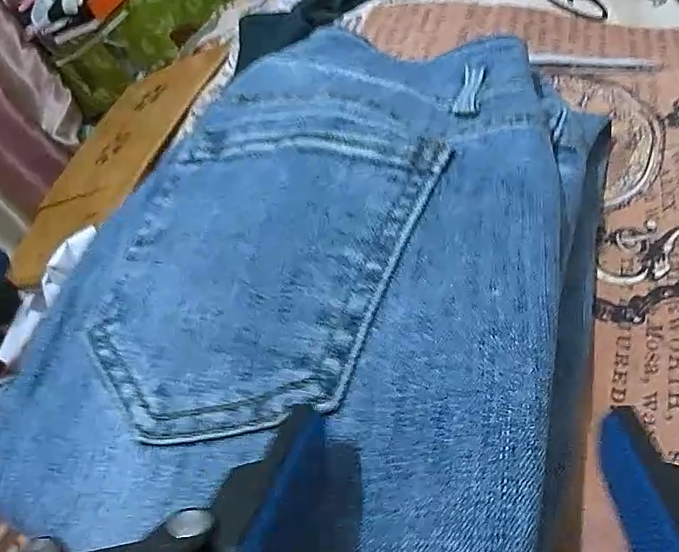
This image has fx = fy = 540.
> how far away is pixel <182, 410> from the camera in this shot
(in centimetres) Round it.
About 15 centimetres
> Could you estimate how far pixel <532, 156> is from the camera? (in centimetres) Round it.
About 20 centimetres
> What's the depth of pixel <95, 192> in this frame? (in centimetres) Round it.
About 79 centimetres
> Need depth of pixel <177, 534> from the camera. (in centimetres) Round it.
About 8 centimetres
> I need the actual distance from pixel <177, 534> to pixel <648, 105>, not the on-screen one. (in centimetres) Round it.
About 32 centimetres
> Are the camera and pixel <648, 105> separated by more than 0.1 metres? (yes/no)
Yes
